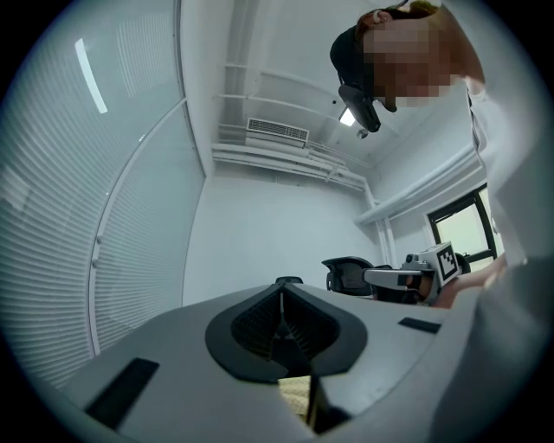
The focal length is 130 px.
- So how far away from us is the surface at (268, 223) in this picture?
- From the look of it, the surface at (268, 223) is 1.98m from the camera.
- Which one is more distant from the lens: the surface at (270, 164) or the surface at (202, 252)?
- Between the surface at (270, 164) and the surface at (202, 252), the one lying at greater depth is the surface at (270, 164).
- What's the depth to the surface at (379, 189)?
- In camera coordinates, the surface at (379, 189) has a depth of 2.26m.
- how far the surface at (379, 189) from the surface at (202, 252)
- The estimated distance from the surface at (202, 252) to the surface at (379, 189) is 3.30m.
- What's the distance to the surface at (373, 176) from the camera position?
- The surface at (373, 176) sits 2.43m from the camera.
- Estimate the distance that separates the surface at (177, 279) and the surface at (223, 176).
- The segment joining the surface at (177, 279) and the surface at (223, 176) has a length of 1.74m.
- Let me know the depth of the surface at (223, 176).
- Along the camera's viewing axis, the surface at (223, 176) is 2.13m out.
